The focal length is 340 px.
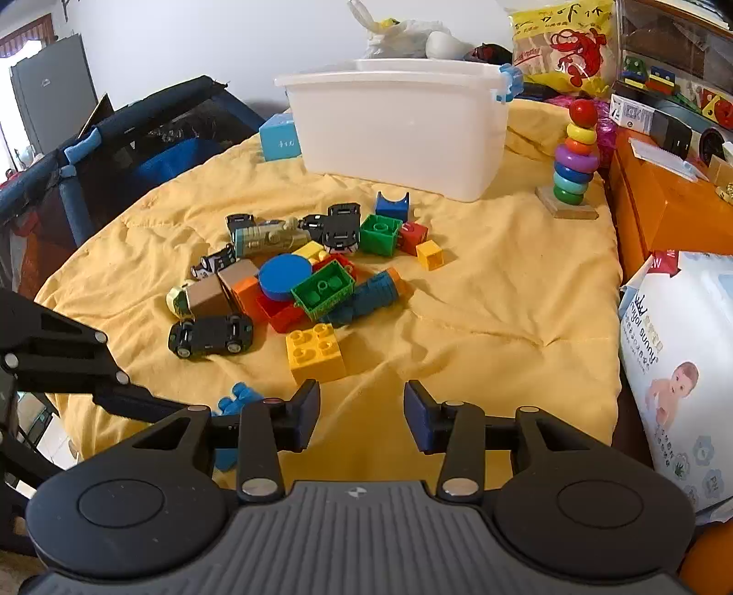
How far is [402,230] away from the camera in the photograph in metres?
0.289

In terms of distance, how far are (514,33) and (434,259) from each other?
0.628 meters

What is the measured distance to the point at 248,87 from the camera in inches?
39.75

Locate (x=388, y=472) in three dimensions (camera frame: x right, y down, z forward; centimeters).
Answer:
(1.3, 8.5, 16.1)

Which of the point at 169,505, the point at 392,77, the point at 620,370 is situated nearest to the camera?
the point at 169,505

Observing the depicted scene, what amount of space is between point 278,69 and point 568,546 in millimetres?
1245

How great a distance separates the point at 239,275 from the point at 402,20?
32.62 inches

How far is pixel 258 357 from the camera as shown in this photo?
0.228 m

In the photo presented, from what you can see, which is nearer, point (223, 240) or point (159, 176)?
point (223, 240)

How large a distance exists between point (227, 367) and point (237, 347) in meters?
0.017

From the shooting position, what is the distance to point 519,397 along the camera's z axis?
0.590 ft

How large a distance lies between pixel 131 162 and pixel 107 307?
26.05 inches

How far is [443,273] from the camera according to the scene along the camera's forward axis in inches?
10.47

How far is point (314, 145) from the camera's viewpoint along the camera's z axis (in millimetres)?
402

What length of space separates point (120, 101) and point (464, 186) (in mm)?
2065

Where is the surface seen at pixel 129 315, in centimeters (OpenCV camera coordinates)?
(-22.0, 0.8, 26.9)

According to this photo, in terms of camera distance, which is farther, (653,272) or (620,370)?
(620,370)

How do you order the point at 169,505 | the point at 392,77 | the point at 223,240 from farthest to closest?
the point at 223,240 > the point at 392,77 > the point at 169,505

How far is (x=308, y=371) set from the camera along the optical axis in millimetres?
201

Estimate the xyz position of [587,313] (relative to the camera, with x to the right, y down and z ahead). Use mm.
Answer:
(163, 5, 210)

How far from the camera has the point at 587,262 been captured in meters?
0.246

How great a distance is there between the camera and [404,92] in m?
0.287
